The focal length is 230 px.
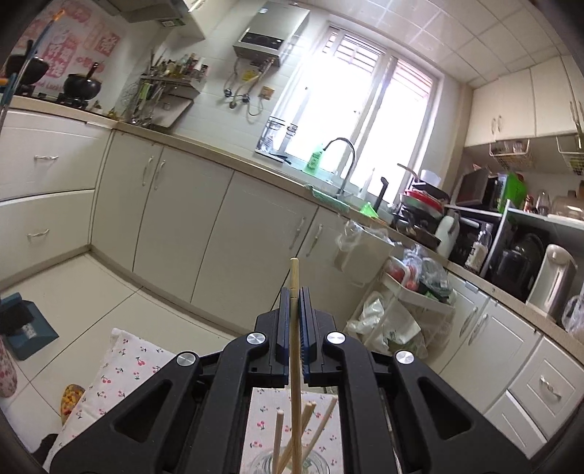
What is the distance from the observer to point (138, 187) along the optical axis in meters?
0.875

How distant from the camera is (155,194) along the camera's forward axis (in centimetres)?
88.4

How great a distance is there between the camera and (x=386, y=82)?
1360 mm

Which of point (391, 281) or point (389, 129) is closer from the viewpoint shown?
point (391, 281)

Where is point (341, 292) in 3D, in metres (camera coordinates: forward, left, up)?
(0.957, -0.224, -0.242)

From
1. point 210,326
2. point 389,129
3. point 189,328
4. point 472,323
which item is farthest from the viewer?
point 389,129

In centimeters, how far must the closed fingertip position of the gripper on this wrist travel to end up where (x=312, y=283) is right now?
84.8

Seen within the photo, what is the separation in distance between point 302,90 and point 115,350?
1.746 meters

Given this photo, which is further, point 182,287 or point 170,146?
point 182,287

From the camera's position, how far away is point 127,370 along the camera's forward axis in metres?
0.235

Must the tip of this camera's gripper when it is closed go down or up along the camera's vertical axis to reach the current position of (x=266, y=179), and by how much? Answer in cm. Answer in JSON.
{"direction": "up", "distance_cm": 26.6}

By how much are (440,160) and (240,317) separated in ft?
5.604

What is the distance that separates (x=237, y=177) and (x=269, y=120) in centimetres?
73.1

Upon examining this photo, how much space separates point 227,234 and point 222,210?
4.15 inches

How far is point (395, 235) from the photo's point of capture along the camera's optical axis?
899 mm

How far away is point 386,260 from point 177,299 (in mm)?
993

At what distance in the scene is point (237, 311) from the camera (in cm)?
100.8

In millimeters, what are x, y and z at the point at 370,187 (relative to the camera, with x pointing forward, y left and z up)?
(1479, -559, 351)

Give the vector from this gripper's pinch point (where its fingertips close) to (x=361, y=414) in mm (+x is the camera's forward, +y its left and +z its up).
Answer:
(-88, -19, -11)

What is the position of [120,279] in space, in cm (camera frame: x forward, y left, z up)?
(95.6, 92.5, -22.9)

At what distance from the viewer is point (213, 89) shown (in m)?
1.254

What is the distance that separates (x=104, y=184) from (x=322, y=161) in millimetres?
1363

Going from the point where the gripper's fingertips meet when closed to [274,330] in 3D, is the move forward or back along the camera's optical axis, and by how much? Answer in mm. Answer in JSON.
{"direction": "back", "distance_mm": 45}

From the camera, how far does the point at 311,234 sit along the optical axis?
0.917 meters

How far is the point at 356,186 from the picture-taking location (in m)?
1.509

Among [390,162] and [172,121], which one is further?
[390,162]

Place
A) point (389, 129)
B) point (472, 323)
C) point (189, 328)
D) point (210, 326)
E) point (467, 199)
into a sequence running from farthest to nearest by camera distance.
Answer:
point (389, 129), point (467, 199), point (210, 326), point (189, 328), point (472, 323)
